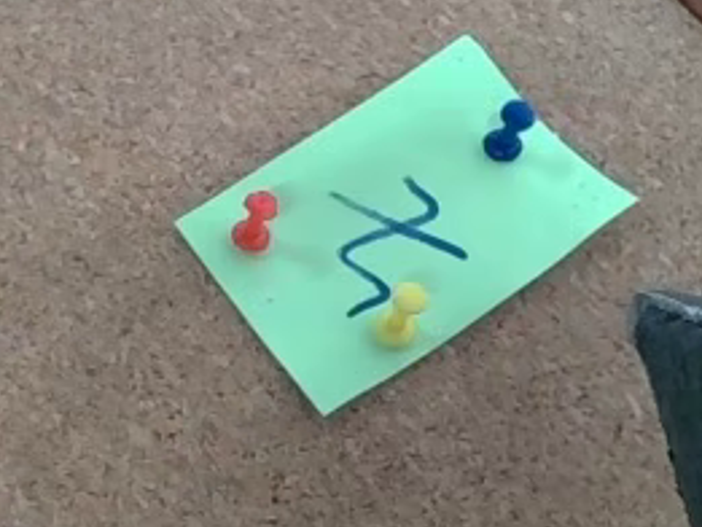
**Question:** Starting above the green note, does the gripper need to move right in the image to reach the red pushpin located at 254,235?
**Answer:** no

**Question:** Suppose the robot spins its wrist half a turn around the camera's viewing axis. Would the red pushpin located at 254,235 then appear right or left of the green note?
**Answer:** right

